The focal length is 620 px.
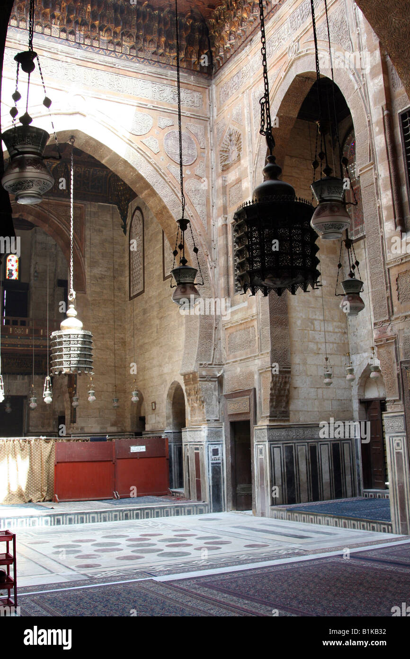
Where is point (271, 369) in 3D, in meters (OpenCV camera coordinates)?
(0.80, 0.48, 7.51)

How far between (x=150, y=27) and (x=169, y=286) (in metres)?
4.09

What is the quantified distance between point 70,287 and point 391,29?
7047 millimetres

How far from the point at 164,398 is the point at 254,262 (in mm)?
7059

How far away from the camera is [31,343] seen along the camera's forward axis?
14453 millimetres

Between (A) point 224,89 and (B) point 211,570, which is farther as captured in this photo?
(A) point 224,89

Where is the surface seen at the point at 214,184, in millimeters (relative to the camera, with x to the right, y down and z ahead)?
(142, -2123, 9078)

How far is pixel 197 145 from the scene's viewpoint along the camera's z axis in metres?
9.14

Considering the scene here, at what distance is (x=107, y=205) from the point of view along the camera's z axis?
13297mm

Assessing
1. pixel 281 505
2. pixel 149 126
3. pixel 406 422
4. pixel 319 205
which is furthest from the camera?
pixel 149 126

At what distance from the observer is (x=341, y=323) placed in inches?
338

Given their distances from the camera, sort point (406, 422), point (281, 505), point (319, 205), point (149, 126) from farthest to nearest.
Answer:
point (149, 126) → point (281, 505) → point (406, 422) → point (319, 205)

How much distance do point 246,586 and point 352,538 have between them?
82.4 inches

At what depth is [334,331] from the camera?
27.9 feet

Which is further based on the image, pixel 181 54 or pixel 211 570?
pixel 181 54

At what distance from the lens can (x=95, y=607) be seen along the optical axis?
3404mm

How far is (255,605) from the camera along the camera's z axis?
339 cm

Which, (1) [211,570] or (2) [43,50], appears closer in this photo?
(1) [211,570]

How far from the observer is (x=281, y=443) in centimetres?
754

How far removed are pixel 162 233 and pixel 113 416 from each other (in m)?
3.80

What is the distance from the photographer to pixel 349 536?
575cm

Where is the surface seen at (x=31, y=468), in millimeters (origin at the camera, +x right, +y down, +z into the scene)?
(-2495, 1991, 8922)
